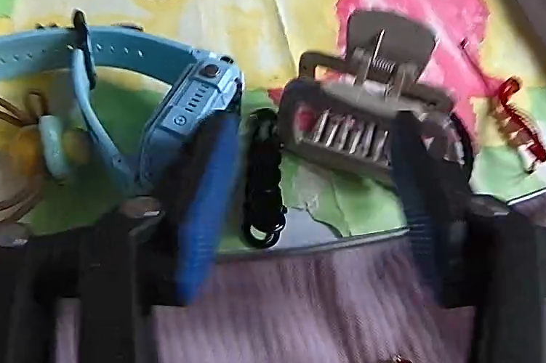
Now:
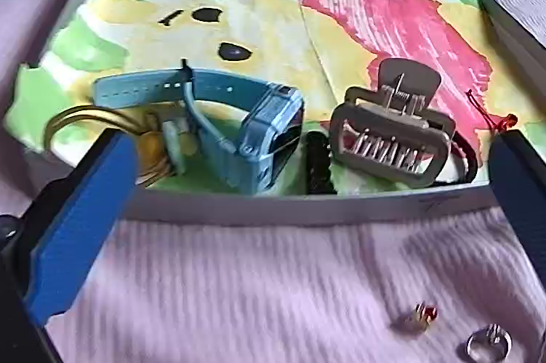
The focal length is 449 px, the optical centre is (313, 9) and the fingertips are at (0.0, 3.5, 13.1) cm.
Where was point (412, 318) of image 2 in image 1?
out of view
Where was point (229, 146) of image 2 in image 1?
[125, 167]
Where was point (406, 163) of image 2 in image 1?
[385, 154]
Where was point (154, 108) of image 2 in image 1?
[42, 82]
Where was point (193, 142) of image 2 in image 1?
[84, 147]
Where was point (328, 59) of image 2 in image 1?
out of view
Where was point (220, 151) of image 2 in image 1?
[116, 169]
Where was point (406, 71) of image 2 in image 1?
[388, 27]
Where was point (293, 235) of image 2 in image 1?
[226, 272]
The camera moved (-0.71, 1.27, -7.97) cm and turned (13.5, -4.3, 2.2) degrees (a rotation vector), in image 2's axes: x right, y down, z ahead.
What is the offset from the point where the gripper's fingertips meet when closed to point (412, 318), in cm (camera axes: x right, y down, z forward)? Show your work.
In image 1: out of view, so can't triangulate
Estimated depth: about 16.2 cm
Right of the camera: about 4.4 cm
Down from the camera: about 13.8 cm
Offset = (right, down, depth) - fingertips = (4.4, 13.8, 16.2) - (0.0, 3.5, 13.1) = (4.4, 10.3, 3.1) cm
Between the fingers? no
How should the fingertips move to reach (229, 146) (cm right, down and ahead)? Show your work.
In image 1: (125, 167)
Lens distortion: significant, but it mostly cancels in the depth
Without the rotation = (125, 167) rotated by (-13.5, 4.3, -2.2) degrees = (152, 300)
Shift in y = 300 - 146 = 154 px
Pixels from centre = 300 - 9 = 291 px
Depth = (focal length * move down - pixels from centre * move ahead) / shift = (449 * 1.27 - 291 * (-7.97)) / 154 = (570.23 - (-2319.27)) / 154 = 2889.5 / 154 = 18.8 cm
Right of the camera: about -3.7 cm
Down from the camera: about 6.0 cm
Offset = (right, down, depth) - fingertips = (-3.7, 6.0, 18.8) - (0.0, 3.5, 13.1) = (-3.7, 2.5, 5.7) cm
Between the fingers? no
